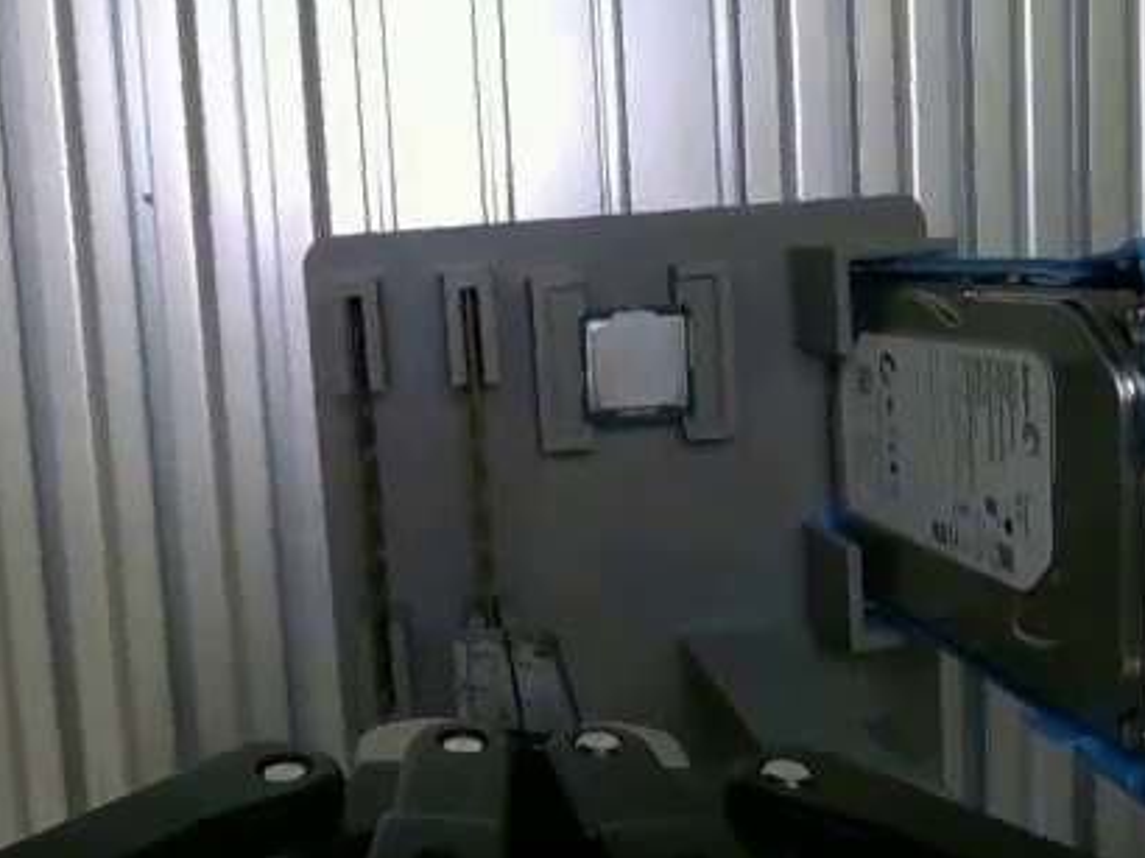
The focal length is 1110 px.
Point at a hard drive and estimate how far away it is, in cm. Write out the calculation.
Pixel: (1031, 501)
Edges: (1041, 264), (1041, 708)
Size in the image = 708 - 264 = 444 px
Real size ≈ 10.6 cm
Distance = focal length * real size / size in the image = 1110 * 10.6 / 444 = 26.5 cm
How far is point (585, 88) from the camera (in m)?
0.364
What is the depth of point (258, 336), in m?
0.370
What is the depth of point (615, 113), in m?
0.366
